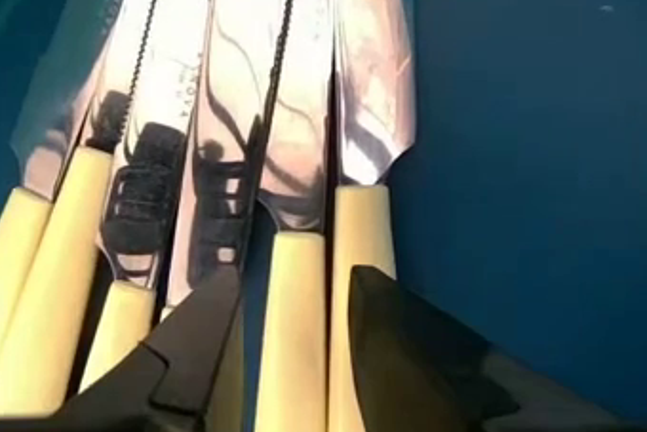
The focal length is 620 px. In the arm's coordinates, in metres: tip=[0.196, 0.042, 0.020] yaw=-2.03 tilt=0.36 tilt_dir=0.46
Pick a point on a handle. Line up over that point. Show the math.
Handle: at (292, 396)
Spot straight below the gripper: (317, 278)
Offset right in the image ≈ -0.004 m
Offset up in the image ≈ -0.022 m
Image right, in the arm's axes = (cos(yaw), sin(yaw)) = (cos(-2.03), sin(-2.03)) = (-0.443, -0.896)
Image up, in the arm's axes = (-sin(yaw), cos(yaw)) = (0.896, -0.443)
Move = offset right × image right + offset up × image up = -0.004 × (-0.443, -0.896) + (-0.022) × (0.896, -0.443) = (-0.018, 0.013) m
Goal = tip + move = (0.196, 0.042) + (-0.018, 0.013) = (0.178, 0.055) m
Distance to move = √((-0.018)² + 0.013²) = 0.022 m
Lined up before the move (within 0.02 m)? 0.022 ≥ 0.02, so no
